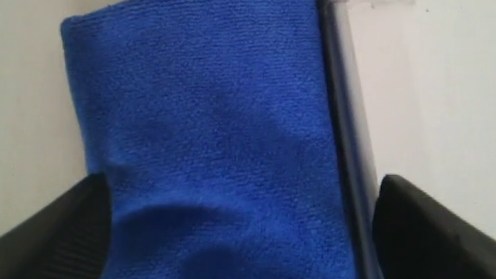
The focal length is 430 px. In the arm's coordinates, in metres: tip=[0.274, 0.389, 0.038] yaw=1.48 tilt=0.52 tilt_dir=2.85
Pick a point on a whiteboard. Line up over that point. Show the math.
Whiteboard: pixel (443, 91)
Where the gripper would land: (249, 205)
Error right in the image ≈ 0.077 m
Error up in the image ≈ 0.039 m
Image right, in the arm's axes = (cos(yaw), sin(yaw)) = (cos(1.48), sin(1.48)) = (0.091, 0.996)
Image up, in the arm's axes = (-sin(yaw), cos(yaw)) = (-0.996, 0.091)
Move = error right × image right + error up × image up = 0.077 × (0.091, 0.996) + 0.039 × (-0.996, 0.091) = (-0.032, 0.080) m
Target = tip + move = (0.274, 0.389) + (-0.032, 0.080) = (0.242, 0.469) m
Distance to move = √((-0.032)² + 0.080²) = 0.086 m
Lined up before moving (within 0.02 m)? 0.086 ≥ 0.02, so no
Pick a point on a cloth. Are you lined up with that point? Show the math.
Cloth: pixel (210, 160)
Where the gripper would land: (249, 205)
Error right in the image ≈ -0.011 m
Error up in the image ≈ 0.012 m
Image right, in the arm's axes = (cos(yaw), sin(yaw)) = (cos(1.48), sin(1.48)) = (0.091, 0.996)
Image up, in the arm's axes = (-sin(yaw), cos(yaw)) = (-0.996, 0.091)
Move = error right × image right + error up × image up = -0.011 × (0.091, 0.996) + 0.012 × (-0.996, 0.091) = (-0.013, -0.010) m
Target = tip + move = (0.274, 0.389) + (-0.013, -0.010) = (0.261, 0.379) m
Distance to move = √((-0.013)² + (-0.010)²) = 0.016 m
Lined up (within 0.02 m)? 0.016 < 0.02, so yes
